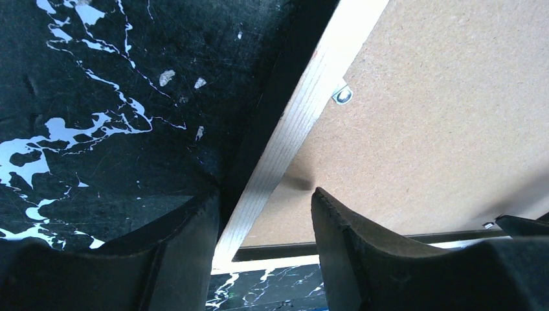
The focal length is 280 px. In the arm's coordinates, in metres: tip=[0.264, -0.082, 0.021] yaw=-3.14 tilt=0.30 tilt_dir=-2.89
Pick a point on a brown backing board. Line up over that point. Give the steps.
Brown backing board: pixel (433, 144)
Where the gripper would land: (264, 191)
Gap right in the image ≈ 0.097 m
Gap up in the image ≈ 0.013 m
Image right, in the arm's axes = (cos(yaw), sin(yaw)) = (cos(-3.14), sin(-3.14)) = (-1.000, -0.002)
Image up, in the arm's axes = (-sin(yaw), cos(yaw)) = (0.002, -1.000)
Move = gap right × image right + gap up × image up = 0.097 × (-1.000, -0.002) + 0.013 × (0.002, -1.000) = (-0.097, -0.013) m
Goal = tip + move = (0.264, -0.082) + (-0.097, -0.013) = (0.167, -0.095) m
Length of the move = √((-0.097)² + (-0.013)²) = 0.098 m
Lined up to begin with (within 0.02 m)? 0.098 ≥ 0.02, so no
